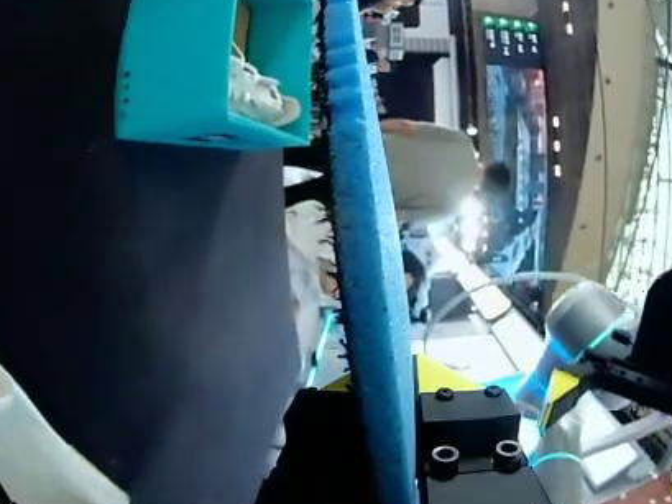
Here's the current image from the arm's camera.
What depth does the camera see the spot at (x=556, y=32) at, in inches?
180.7 in.
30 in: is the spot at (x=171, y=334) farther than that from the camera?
No.
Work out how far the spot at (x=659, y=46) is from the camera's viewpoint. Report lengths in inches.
107.2 in.
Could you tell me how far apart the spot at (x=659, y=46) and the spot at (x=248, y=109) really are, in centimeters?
599.9 cm.
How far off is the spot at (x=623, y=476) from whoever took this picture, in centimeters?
166.0 cm.
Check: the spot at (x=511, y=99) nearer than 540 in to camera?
Yes.
